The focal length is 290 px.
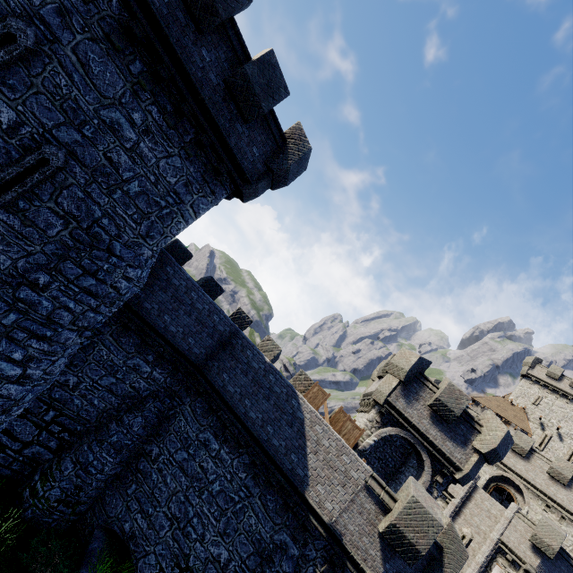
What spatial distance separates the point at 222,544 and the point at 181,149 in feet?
48.9

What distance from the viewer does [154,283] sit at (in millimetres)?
12141

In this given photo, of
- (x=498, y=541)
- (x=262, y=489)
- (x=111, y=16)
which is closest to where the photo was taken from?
(x=111, y=16)

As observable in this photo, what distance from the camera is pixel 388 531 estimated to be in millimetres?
10352

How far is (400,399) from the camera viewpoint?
1619cm

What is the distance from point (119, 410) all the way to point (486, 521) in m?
28.4

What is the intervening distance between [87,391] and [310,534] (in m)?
10.8

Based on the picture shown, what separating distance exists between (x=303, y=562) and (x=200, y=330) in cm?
998

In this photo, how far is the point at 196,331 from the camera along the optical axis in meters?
13.3

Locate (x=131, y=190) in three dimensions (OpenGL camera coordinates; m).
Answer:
(-4.86, 3.01, -8.97)

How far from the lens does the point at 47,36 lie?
6.88 meters

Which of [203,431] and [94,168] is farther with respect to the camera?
[203,431]

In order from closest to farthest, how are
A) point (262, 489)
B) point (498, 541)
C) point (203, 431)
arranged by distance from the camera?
point (262, 489) → point (203, 431) → point (498, 541)

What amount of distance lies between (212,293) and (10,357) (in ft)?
33.7

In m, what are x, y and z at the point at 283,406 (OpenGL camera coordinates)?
(-0.14, -5.33, -12.67)

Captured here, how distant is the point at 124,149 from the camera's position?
849 cm

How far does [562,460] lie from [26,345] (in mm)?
38546

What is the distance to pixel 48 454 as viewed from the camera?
1198 centimetres

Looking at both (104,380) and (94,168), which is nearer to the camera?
(94,168)

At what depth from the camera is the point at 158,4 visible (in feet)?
24.3

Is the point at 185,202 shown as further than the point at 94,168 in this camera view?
Yes

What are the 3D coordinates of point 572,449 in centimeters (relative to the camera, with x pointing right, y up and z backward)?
(3441, -1966, -3447)

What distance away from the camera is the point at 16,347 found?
8.09 metres
